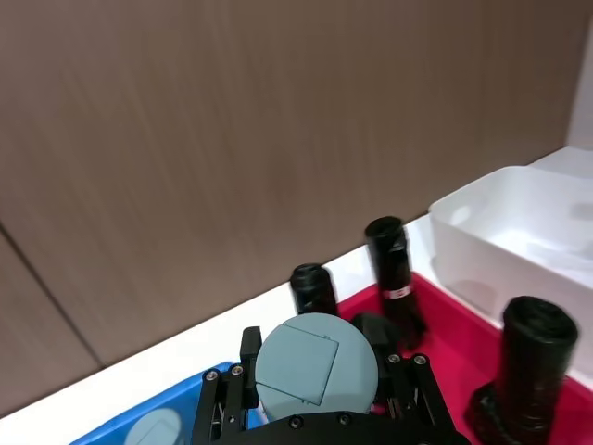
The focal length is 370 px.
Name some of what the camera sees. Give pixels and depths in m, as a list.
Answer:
- pale blue lid (315,364): 0.147 m

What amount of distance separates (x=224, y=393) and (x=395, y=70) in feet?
1.66

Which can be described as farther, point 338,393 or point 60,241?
point 60,241

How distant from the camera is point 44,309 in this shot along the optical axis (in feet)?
1.39

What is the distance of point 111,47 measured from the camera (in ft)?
1.21

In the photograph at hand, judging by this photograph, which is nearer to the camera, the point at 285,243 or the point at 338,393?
the point at 338,393

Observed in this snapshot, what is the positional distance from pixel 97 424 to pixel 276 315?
253 millimetres

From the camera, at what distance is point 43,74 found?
0.35 metres

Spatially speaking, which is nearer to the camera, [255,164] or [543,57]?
[255,164]

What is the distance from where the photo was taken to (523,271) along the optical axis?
1.248ft

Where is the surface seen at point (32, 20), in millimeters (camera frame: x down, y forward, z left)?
(-183, 335, 245)

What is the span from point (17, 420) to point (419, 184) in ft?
2.21

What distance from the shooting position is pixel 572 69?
0.70m

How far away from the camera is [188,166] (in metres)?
0.45

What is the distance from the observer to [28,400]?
453mm

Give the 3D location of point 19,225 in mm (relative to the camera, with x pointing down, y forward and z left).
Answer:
(8, 386, 297)

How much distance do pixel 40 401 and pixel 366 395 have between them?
505 mm

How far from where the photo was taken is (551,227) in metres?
0.53
